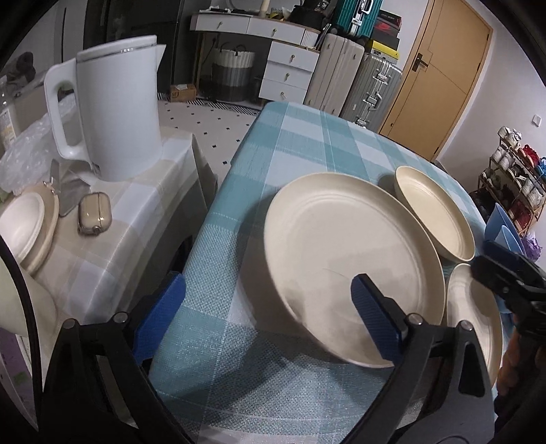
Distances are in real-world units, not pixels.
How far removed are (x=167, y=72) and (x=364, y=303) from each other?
89.79 inches

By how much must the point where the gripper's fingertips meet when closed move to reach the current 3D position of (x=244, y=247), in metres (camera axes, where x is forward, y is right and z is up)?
(0.061, -0.021, 0.003)

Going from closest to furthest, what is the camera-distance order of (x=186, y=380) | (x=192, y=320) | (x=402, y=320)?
(x=402, y=320)
(x=186, y=380)
(x=192, y=320)

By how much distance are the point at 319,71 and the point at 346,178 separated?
5.630 ft

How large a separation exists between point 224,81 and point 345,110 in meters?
1.15

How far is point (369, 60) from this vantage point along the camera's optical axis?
4.110 feet

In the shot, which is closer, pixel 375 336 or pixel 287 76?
pixel 375 336

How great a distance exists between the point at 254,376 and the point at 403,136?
297.9 cm

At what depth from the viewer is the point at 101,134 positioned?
0.26m

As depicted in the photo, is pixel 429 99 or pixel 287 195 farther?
pixel 429 99

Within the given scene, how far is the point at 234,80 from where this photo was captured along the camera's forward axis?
1611 mm

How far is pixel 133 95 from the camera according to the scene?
248 mm

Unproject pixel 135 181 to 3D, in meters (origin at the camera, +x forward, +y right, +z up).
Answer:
(0.339, -0.249, 0.061)

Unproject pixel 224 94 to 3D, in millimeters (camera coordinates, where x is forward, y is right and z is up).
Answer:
(1702, -397, 1116)

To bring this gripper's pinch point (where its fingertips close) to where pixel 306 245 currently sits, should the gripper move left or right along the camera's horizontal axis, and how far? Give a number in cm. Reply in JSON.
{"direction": "right", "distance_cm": 3.9}

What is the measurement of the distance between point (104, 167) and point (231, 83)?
1726 millimetres

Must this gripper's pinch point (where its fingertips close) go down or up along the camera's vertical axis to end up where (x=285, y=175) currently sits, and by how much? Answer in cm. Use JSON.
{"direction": "up", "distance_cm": 8.7}

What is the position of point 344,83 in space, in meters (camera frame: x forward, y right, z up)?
(1.482, 0.673, 1.140)

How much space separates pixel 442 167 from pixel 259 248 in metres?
3.31

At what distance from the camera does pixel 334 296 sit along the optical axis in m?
0.17

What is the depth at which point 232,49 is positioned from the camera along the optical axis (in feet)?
5.18

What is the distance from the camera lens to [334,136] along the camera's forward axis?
0.42m

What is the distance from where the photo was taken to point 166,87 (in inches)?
64.91

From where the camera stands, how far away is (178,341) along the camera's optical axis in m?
0.12

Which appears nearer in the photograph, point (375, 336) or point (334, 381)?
point (375, 336)

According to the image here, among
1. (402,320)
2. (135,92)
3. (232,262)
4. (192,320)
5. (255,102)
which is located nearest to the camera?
(402,320)

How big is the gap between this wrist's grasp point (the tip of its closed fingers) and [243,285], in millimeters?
48
